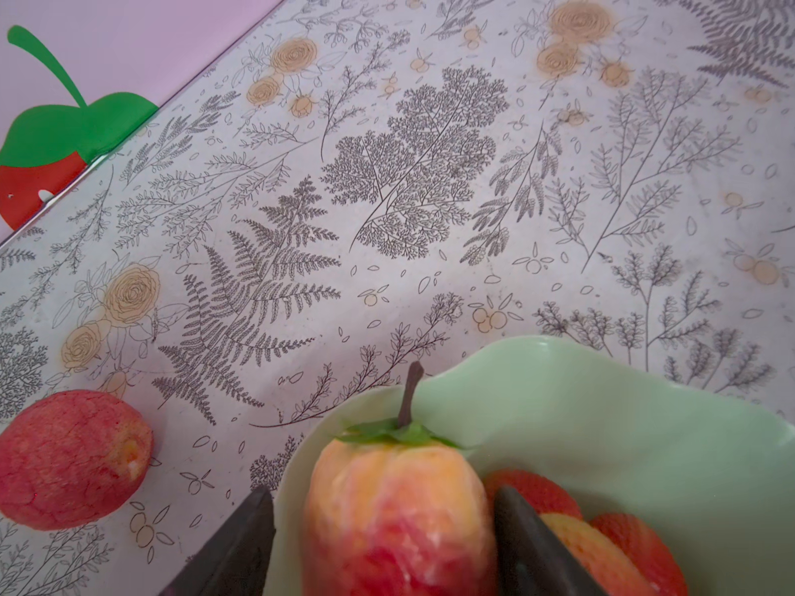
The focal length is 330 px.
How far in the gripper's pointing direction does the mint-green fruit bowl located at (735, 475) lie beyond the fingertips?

approximately 0.7 cm

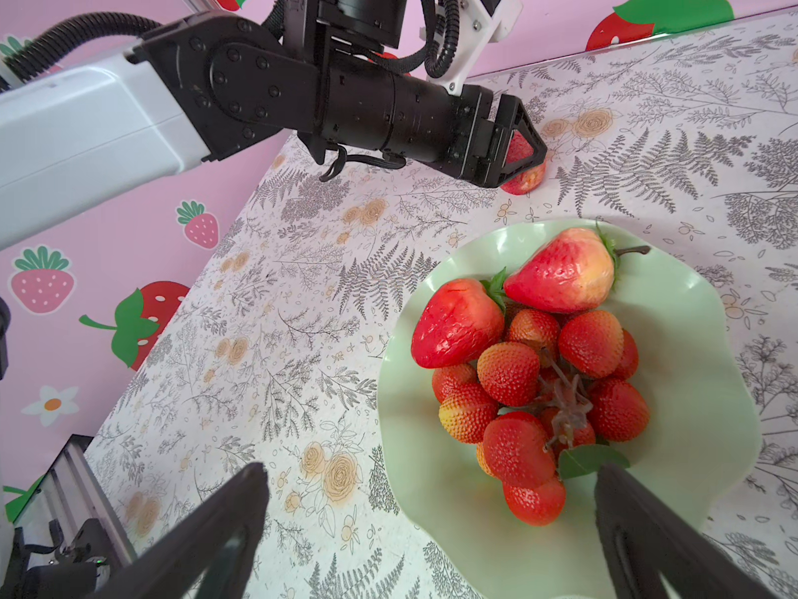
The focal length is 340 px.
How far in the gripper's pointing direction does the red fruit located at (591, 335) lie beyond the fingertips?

approximately 10.4 cm

